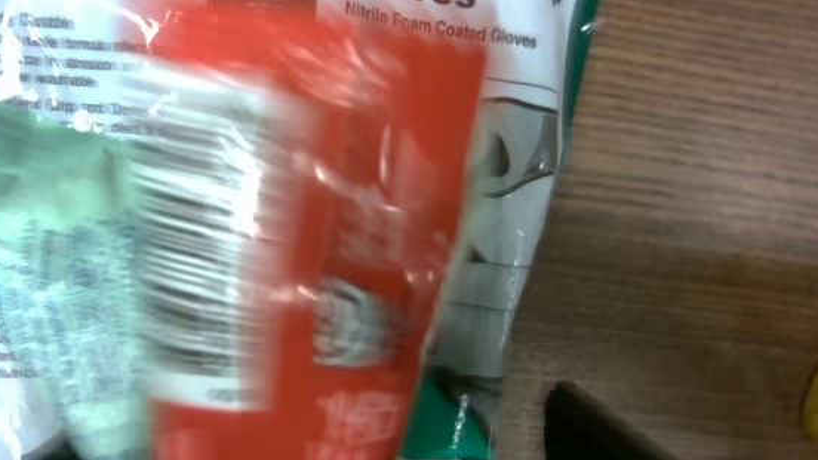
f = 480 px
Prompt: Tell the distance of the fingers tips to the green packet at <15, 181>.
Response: The fingertips are 7.0 centimeters from the green packet at <15, 181>.

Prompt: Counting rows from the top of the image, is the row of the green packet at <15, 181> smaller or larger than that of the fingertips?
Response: The row number is smaller for the green packet at <15, 181>.

